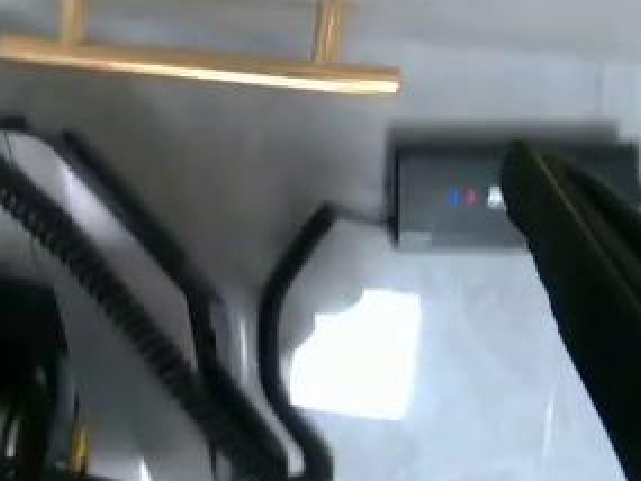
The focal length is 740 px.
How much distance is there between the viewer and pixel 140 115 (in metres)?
0.700

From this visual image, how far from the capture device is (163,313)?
0.489m

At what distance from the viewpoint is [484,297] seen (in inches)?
30.41

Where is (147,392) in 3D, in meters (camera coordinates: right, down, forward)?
(-0.119, 0.105, 0.499)

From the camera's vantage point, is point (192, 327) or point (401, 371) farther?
point (401, 371)

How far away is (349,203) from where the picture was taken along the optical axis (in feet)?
2.421

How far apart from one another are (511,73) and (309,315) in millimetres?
305

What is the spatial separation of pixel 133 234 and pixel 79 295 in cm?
5.5

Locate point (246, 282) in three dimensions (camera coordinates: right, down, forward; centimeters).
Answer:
(-7.8, 4.3, 76.1)

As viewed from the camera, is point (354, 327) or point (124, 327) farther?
point (354, 327)

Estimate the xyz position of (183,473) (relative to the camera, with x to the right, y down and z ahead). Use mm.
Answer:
(-97, 163, 518)

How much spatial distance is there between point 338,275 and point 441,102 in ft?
0.645

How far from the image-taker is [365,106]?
0.711 meters

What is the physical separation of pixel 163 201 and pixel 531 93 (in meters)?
0.363

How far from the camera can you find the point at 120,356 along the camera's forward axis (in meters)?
0.491

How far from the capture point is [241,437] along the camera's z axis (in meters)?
0.523

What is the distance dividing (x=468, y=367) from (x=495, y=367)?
0.086ft

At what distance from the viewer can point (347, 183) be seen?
0.731 meters

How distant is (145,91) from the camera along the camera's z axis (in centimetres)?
69.8

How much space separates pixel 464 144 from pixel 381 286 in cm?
16.1

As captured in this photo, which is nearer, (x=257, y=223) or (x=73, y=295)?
(x=73, y=295)
